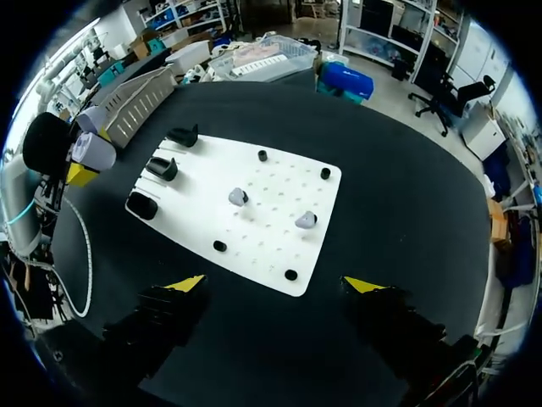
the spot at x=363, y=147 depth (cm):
22.8
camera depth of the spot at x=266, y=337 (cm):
15.9
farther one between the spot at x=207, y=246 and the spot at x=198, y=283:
spot at x=207, y=246
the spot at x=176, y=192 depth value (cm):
21.7
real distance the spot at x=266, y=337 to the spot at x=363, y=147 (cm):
27.9
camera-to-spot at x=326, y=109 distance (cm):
26.0
